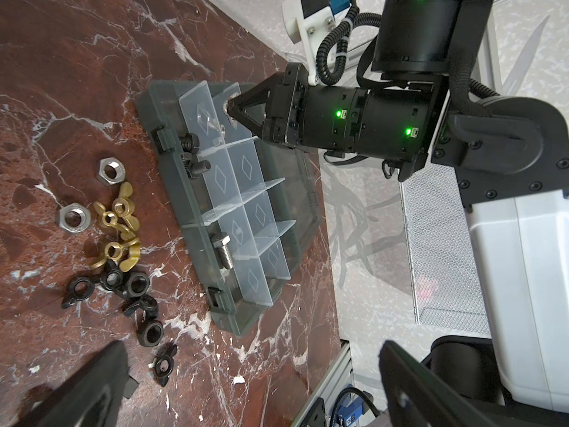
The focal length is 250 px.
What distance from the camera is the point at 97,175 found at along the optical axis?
8.76 inches

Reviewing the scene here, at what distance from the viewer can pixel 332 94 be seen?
9.46 inches

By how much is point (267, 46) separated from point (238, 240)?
0.402m

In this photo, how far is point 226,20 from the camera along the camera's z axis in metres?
0.419

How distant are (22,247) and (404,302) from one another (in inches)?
29.18

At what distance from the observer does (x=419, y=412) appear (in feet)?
0.260

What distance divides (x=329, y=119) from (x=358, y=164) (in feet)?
1.633

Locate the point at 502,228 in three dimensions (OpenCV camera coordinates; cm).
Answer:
(16.4, 1.1, 21.0)

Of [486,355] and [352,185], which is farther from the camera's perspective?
[352,185]

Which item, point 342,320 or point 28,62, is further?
point 342,320

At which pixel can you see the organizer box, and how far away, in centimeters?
[177,193], 27.9 centimeters

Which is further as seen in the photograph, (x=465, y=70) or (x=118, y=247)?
(x=118, y=247)

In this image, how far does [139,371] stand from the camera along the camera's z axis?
24.7 cm

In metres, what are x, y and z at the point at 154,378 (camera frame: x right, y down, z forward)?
(-0.144, 0.170, 0.260)

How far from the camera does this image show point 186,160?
0.981 feet

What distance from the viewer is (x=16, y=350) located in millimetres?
169

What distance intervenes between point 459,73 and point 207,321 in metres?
0.352

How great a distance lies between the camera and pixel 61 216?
191 millimetres
